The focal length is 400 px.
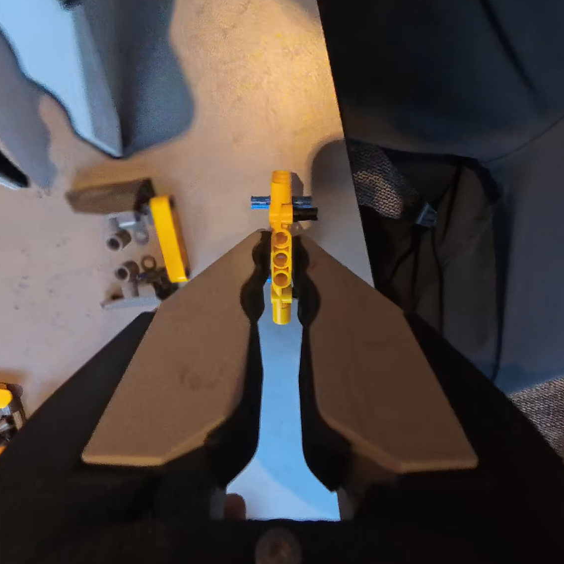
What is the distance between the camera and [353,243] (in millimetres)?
178

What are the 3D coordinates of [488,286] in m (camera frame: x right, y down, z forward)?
(0.177, 0.004, 0.341)

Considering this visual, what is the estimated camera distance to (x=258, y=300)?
108 millimetres

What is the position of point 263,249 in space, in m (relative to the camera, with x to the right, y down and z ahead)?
(-0.005, -0.010, 0.122)

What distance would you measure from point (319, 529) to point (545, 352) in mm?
354

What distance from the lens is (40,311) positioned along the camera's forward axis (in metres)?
0.204

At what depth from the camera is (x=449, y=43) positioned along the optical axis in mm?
240

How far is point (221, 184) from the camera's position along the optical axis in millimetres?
174

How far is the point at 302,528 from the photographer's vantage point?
0.053 metres

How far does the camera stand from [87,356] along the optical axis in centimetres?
21.1

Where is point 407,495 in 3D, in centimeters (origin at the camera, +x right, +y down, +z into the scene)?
(1.9, 3.2, 6.1)

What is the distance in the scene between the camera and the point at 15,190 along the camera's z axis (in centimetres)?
18.3

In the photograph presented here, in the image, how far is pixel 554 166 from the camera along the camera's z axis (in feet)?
0.860
